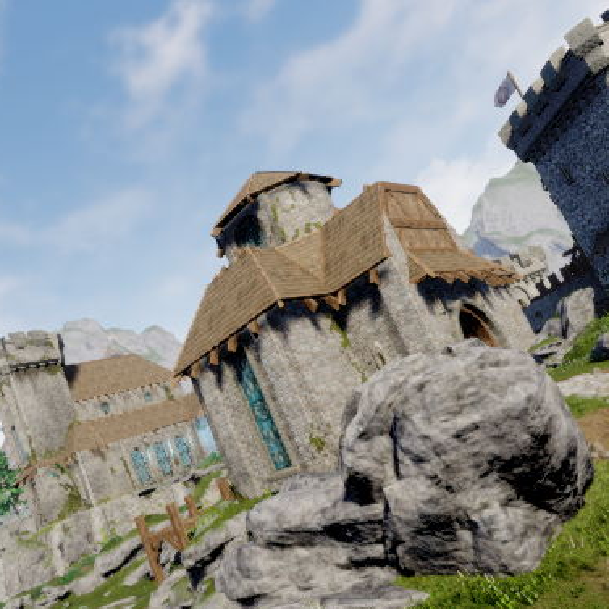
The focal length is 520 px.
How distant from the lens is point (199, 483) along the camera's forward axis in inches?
1998

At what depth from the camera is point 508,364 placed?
40.2 feet

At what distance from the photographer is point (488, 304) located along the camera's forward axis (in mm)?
22233

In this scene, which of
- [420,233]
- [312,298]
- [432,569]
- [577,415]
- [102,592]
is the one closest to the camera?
[432,569]

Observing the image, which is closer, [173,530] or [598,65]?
[173,530]

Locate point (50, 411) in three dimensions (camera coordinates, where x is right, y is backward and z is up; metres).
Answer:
(-27.30, -51.23, -11.42)

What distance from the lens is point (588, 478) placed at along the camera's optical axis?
43.1ft

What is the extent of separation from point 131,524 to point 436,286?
41.9m

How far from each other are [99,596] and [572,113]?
48.5 m

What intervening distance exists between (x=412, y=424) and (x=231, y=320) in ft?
29.8

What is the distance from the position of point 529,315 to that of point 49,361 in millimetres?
50847

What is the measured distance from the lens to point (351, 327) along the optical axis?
19.8m

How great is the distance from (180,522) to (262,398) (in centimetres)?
679

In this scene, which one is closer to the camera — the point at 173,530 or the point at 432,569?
the point at 432,569

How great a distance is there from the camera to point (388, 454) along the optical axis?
1300cm

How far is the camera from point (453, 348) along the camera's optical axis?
1430 cm

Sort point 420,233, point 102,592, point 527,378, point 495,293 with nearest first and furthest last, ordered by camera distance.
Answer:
1. point 527,378
2. point 420,233
3. point 495,293
4. point 102,592

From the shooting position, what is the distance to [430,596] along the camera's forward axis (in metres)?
12.5

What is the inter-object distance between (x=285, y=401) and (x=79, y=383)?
46.4 m

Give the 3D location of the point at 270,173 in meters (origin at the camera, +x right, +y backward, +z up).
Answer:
(-1.76, -25.12, 5.93)

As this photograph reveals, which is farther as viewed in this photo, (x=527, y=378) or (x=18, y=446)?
(x=18, y=446)

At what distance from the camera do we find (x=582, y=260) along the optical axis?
163ft

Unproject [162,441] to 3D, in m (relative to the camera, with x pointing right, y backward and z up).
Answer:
(-16.17, -55.54, -15.64)
